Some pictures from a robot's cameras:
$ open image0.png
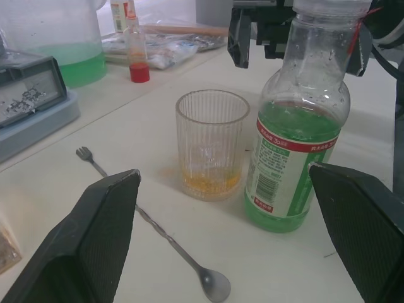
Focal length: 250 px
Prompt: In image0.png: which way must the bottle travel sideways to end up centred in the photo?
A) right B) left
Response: B) left

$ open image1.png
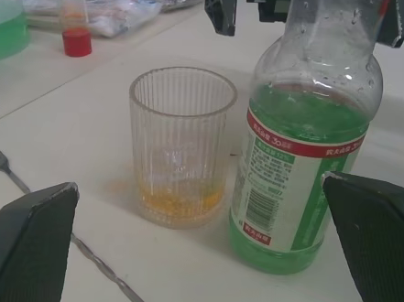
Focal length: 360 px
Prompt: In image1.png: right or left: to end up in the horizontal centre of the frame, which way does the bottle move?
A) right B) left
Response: B) left

